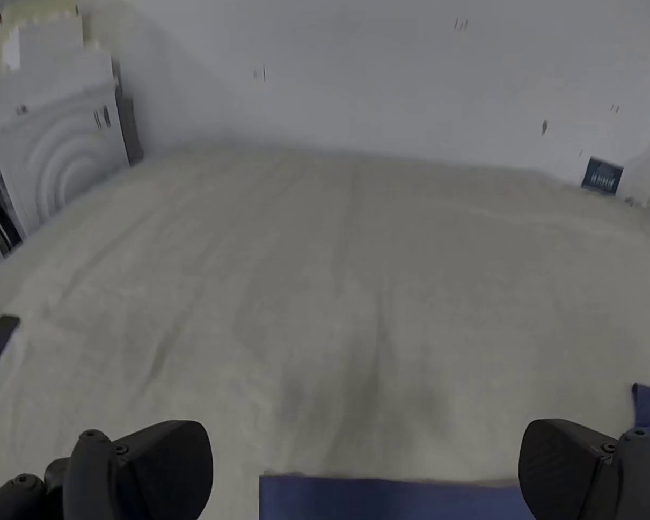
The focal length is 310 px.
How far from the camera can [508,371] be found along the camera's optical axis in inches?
11.34

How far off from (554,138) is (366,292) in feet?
3.15

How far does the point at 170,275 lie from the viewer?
1.437ft

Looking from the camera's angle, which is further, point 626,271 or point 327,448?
point 626,271

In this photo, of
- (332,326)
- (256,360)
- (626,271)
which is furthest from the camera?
(626,271)

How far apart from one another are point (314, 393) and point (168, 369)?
0.17 m

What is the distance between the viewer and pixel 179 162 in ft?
2.92

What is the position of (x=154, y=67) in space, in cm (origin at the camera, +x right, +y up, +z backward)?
(-71.7, 77.7, -96.7)

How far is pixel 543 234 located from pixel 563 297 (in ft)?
0.66

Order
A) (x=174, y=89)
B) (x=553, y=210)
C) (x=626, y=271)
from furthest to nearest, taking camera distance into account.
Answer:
1. (x=174, y=89)
2. (x=553, y=210)
3. (x=626, y=271)

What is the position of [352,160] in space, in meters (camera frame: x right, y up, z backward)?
(0.075, 0.287, -0.848)

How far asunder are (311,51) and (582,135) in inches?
38.65

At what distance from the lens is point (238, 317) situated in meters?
0.37

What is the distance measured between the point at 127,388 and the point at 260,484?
19.1 cm

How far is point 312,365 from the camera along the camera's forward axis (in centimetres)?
31.3

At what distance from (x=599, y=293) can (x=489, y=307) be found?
0.800ft

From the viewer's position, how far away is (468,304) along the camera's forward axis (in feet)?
1.23

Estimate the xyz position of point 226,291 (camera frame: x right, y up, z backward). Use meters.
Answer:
(-0.136, -0.042, -0.406)

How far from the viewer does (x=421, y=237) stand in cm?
50.8

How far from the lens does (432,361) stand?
30.7 centimetres

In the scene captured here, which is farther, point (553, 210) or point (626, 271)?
point (553, 210)

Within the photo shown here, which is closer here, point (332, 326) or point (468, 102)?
point (332, 326)

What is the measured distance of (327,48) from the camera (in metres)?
0.84
